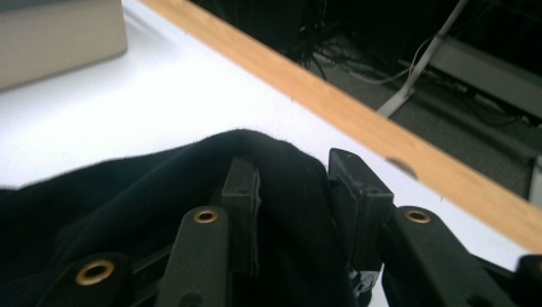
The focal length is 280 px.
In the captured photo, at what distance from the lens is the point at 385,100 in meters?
1.559

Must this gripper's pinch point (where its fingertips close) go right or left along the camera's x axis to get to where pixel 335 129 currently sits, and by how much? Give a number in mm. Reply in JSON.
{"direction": "right", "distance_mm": 68}

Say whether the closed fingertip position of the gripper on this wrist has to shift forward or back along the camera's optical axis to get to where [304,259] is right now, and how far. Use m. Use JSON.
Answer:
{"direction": "back", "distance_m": 0.028}

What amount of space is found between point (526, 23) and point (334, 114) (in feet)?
4.922

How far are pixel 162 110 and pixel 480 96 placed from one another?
6.464 ft

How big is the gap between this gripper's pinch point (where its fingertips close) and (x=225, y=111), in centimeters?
21.9

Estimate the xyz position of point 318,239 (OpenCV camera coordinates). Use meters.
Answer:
(0.015, 0.026, 0.085)

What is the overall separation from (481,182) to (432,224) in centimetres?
35.5

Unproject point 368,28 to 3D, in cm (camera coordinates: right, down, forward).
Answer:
(59.5, -75.5, 165.9)

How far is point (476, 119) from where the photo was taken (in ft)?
5.224

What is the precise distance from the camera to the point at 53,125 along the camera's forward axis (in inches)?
10.30

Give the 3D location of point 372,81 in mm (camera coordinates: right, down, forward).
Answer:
(618, -440, 1664)

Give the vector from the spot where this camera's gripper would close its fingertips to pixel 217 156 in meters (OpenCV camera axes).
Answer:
(-0.030, -0.007, 0.002)

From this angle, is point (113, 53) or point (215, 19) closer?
point (113, 53)

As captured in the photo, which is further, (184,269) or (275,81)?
(275,81)

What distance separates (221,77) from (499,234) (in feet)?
1.138

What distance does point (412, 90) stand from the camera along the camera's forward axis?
1.572 m

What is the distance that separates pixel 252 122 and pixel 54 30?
217mm

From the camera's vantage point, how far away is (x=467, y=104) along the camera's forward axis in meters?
1.682

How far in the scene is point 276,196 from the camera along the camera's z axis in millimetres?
92

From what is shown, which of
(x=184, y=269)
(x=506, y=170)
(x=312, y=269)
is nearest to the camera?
(x=184, y=269)

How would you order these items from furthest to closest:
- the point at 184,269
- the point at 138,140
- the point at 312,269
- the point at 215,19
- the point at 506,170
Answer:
the point at 506,170
the point at 215,19
the point at 138,140
the point at 312,269
the point at 184,269

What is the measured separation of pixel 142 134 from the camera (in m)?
0.273

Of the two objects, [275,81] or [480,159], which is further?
[480,159]

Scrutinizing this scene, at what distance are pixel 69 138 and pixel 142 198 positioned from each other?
205 millimetres

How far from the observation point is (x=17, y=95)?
0.913 feet

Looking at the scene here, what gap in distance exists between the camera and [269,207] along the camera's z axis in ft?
0.296
